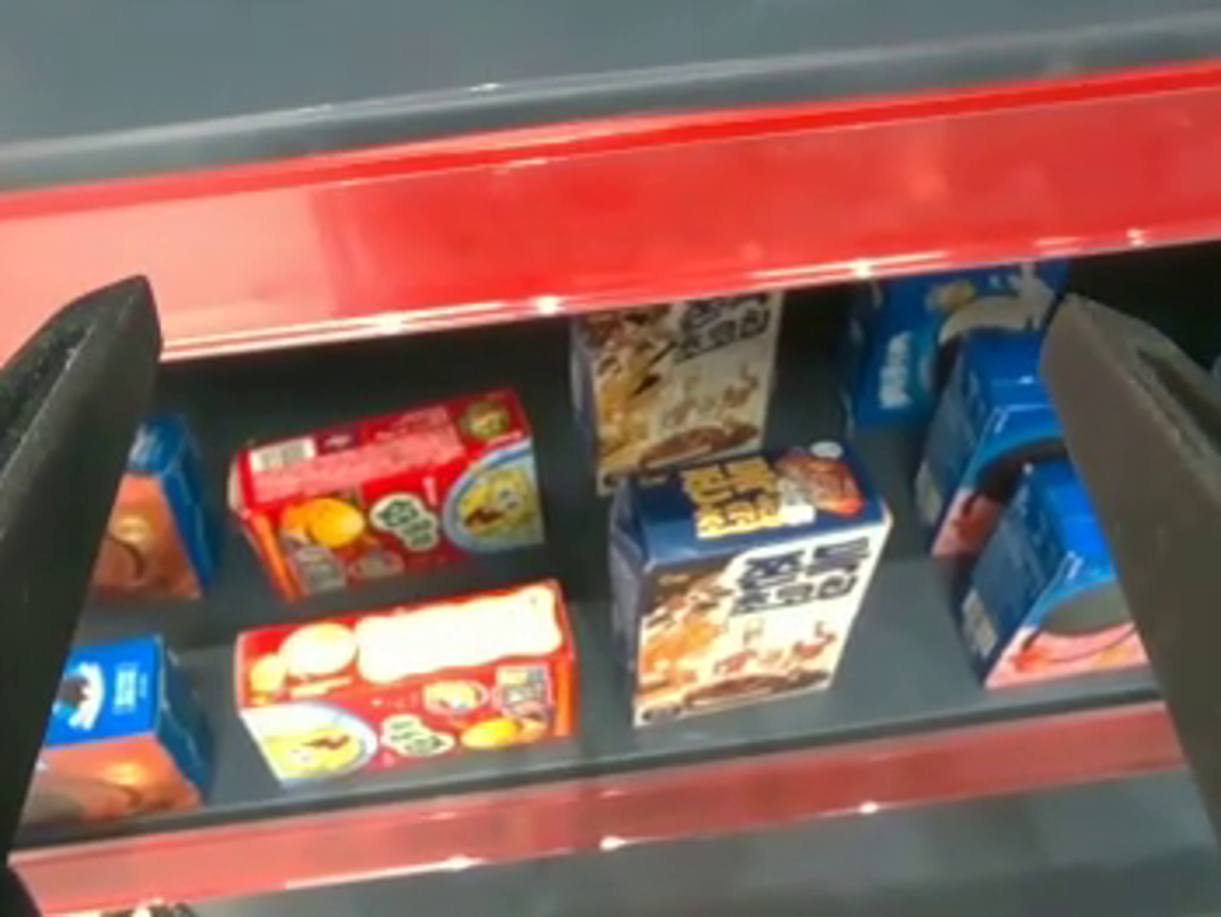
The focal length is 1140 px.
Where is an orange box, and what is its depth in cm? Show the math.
Location: (420, 681)
Edge pixels: (243, 712), (574, 658)
Size in pixels = √((574 − 243)² + (712 − 658)²) = 335 px
True size ≈ 15.4 cm
Distance from the camera = focal length × true size / size in pixels = 1140 × 15.4 / 335 = 52.4 cm
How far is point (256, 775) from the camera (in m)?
0.578
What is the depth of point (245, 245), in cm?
24.8
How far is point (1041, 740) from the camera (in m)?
0.602
